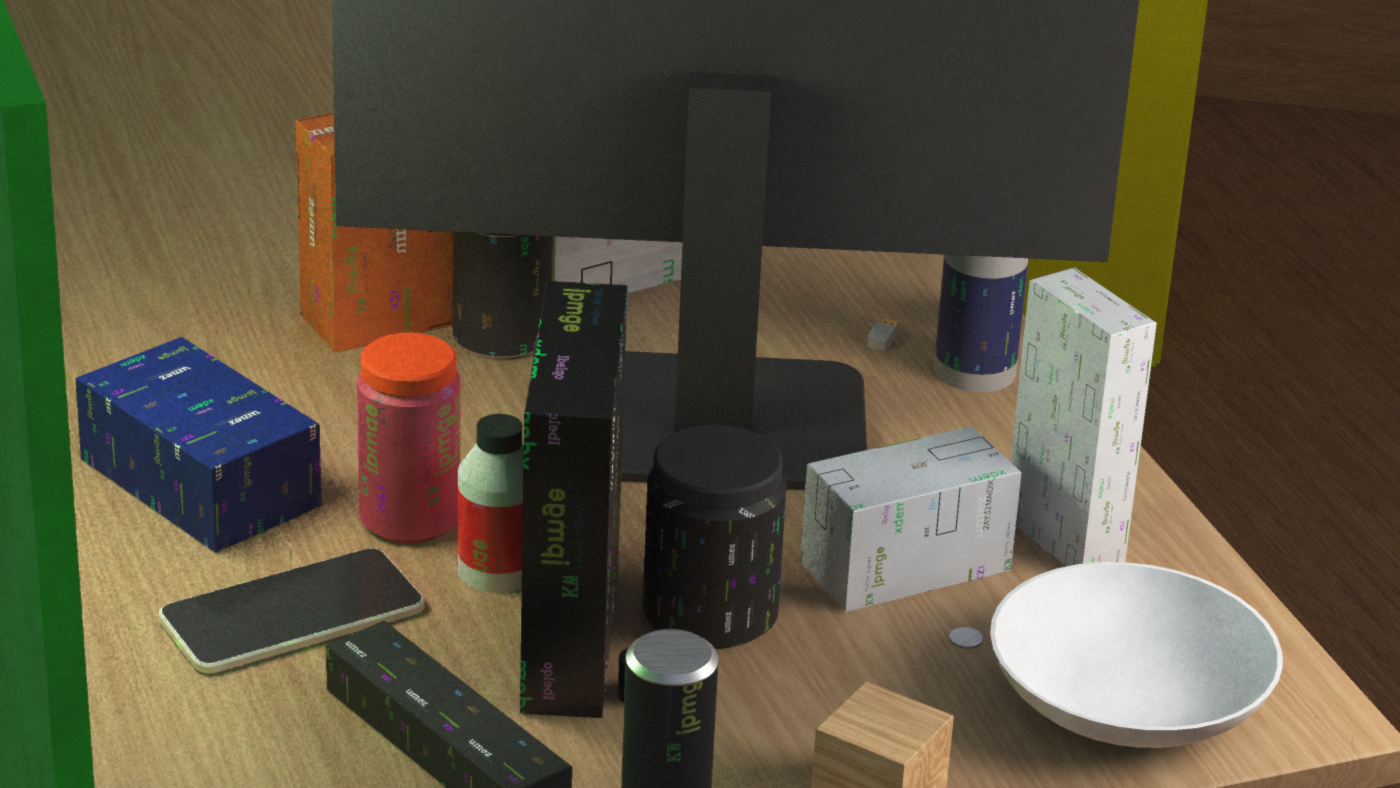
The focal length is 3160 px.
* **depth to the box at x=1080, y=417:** 2.1 m.
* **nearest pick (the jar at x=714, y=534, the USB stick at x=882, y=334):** The jar.
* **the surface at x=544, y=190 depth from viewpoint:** 2.2 m.
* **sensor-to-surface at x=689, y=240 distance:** 2.2 m.
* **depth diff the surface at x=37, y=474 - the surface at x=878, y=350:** -0.9 m.
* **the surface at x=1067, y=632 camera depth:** 2.1 m.
